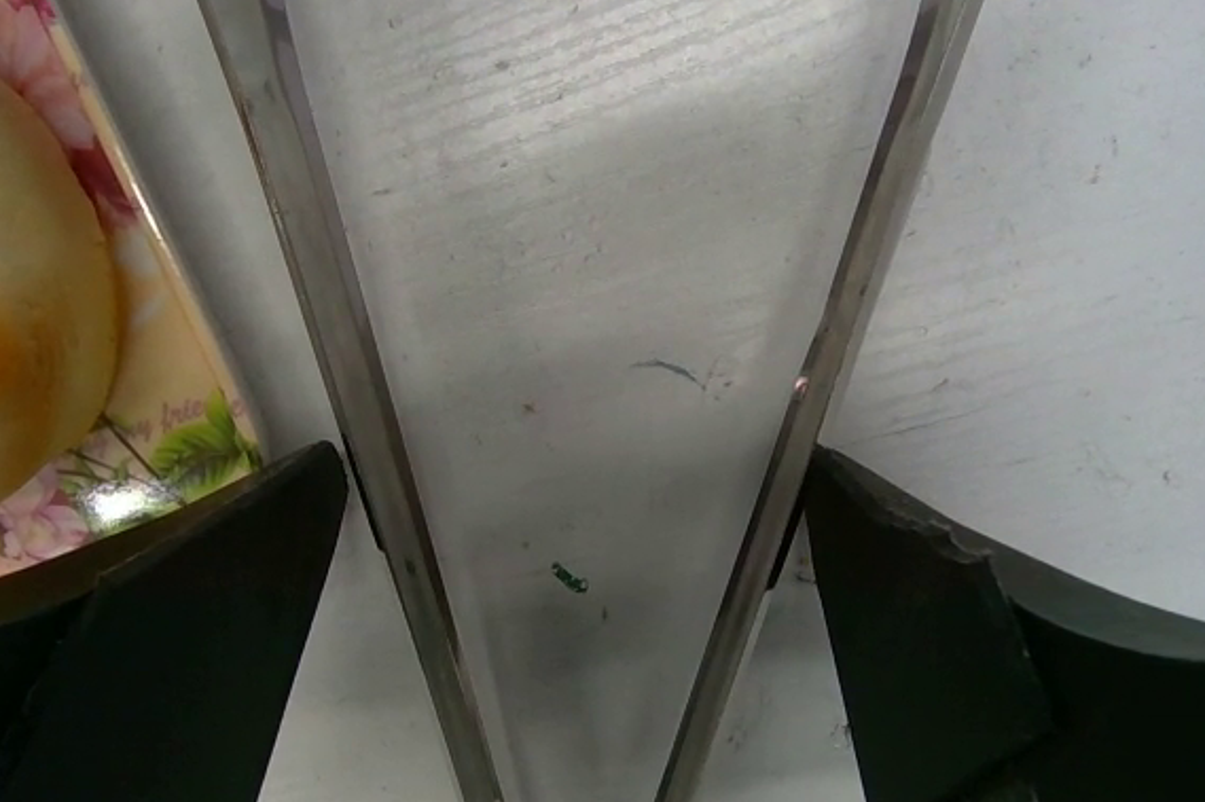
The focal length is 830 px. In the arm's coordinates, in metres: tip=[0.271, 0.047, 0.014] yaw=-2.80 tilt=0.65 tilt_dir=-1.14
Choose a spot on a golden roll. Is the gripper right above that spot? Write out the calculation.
Golden roll: at (3, 303)
Spot straight below the gripper: (573, 464)
Offset right in the picture ~ -0.075 m
Offset up in the picture ~ 0.034 m
Picture right, in the arm's axes = (cos(yaw), sin(yaw)) = (cos(-2.80), sin(-2.80)) = (-0.942, -0.335)
Picture up, in the arm's axes = (-sin(yaw), cos(yaw)) = (0.335, -0.942)
Move = offset right * picture right + offset up * picture up = -0.075 * (-0.942, -0.335) + 0.034 * (0.335, -0.942) = (0.082, -0.007) m
Goal = tip + move = (0.271, 0.047) + (0.082, -0.007) = (0.353, 0.040) m
Length of the move = sqrt(0.082**2 + (-0.007)**2) = 0.082 m
Lined up (within 0.02 m)? 0.082 >= 0.02, so no
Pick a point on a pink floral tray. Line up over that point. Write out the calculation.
Pink floral tray: at (162, 430)
Spot straight below the gripper: (573, 464)
Offset right in the picture ~ -0.076 m
Offset up in the picture ~ 0.006 m
Picture right, in the arm's axes = (cos(yaw), sin(yaw)) = (cos(-2.80), sin(-2.80)) = (-0.942, -0.335)
Picture up, in the arm's axes = (-sin(yaw), cos(yaw)) = (0.335, -0.942)
Move = offset right * picture right + offset up * picture up = -0.076 * (-0.942, -0.335) + 0.006 * (0.335, -0.942) = (0.074, 0.020) m
Goal = tip + move = (0.271, 0.047) + (0.074, 0.020) = (0.345, 0.067) m
Length of the move = sqrt(0.074**2 + 0.020**2) = 0.077 m
Already lined up (within 0.02 m)? 0.077 >= 0.02, so no
